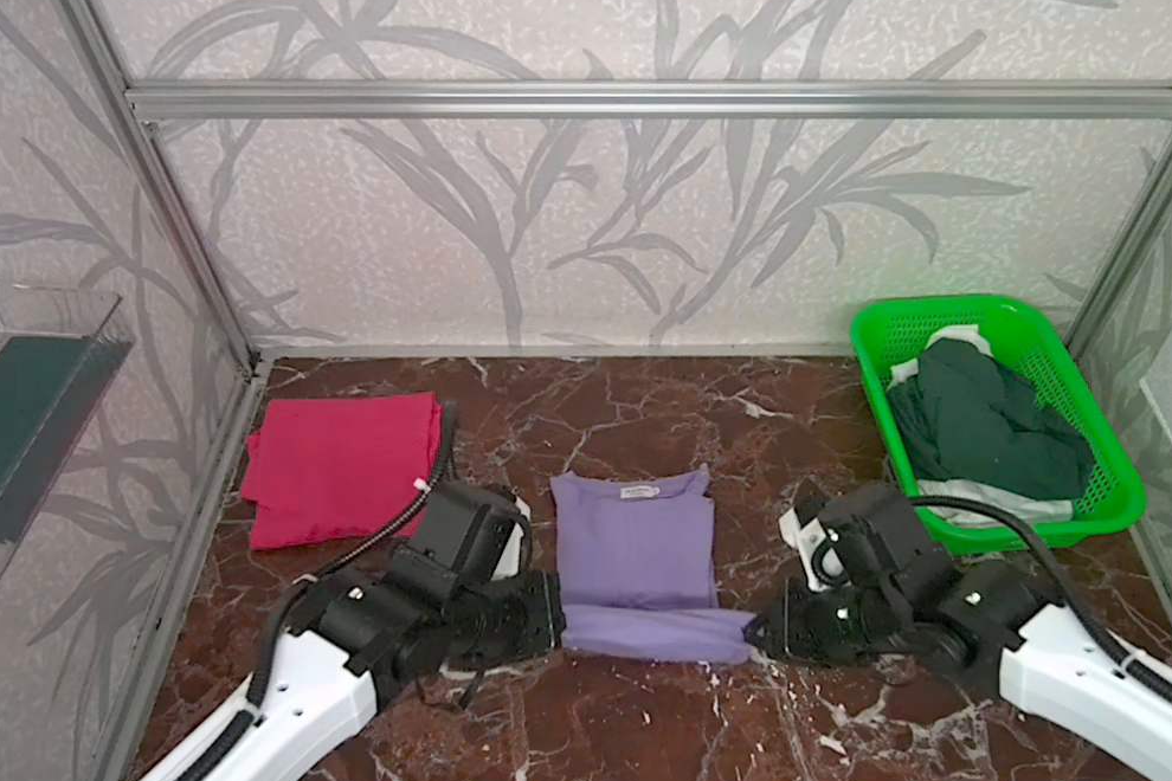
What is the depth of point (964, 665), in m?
0.57
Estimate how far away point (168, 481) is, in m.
1.09
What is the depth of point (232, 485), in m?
1.10
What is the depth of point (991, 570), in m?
0.60
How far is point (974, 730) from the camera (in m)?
0.90
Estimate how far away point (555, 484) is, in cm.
107.0
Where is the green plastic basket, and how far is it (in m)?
(1115, 504), 1.002 m
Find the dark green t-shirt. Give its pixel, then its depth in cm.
(964, 406), 102.4 cm
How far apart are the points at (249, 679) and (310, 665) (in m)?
0.03
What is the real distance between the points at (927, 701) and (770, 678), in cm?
16.4
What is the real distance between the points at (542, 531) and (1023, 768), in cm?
57.2
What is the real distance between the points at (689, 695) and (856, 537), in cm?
35.8
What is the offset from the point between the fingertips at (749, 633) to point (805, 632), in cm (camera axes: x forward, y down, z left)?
-9.6, -2.3, -3.2
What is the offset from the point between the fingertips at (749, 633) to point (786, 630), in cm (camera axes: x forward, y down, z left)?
-10.5, -2.7, -1.4
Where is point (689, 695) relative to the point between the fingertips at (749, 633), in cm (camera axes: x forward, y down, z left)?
11.1, 9.1, 4.7
